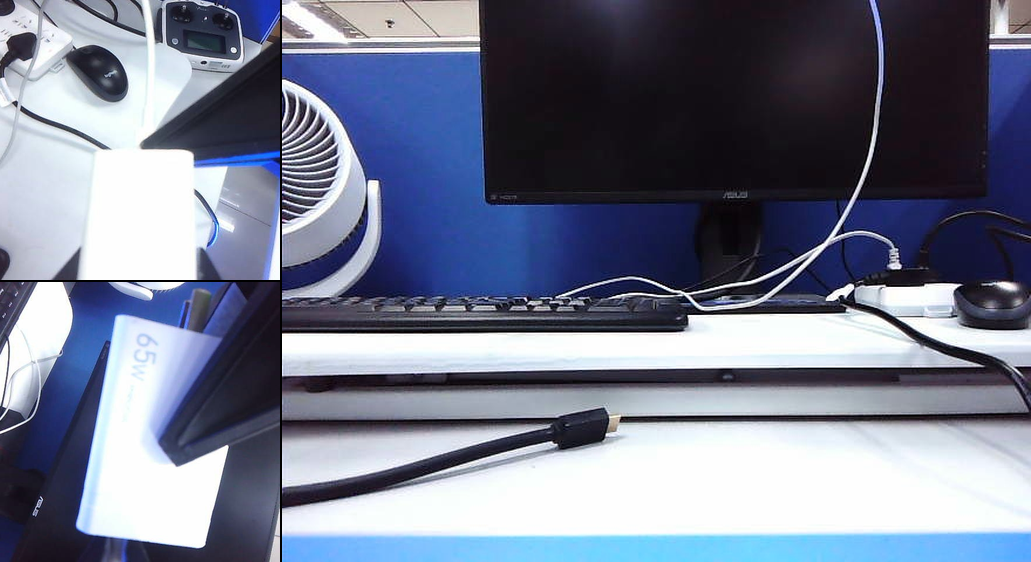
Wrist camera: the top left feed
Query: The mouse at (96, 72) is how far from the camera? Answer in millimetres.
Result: about 461 mm
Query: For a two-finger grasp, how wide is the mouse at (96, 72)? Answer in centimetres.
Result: about 6.1 cm
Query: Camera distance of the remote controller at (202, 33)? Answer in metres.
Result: about 0.635 m
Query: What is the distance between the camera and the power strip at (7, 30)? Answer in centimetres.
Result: about 47.3 cm
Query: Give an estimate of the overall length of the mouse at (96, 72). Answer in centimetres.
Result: about 10.1 cm
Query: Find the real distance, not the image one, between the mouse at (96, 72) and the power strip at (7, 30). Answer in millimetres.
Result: about 147 mm
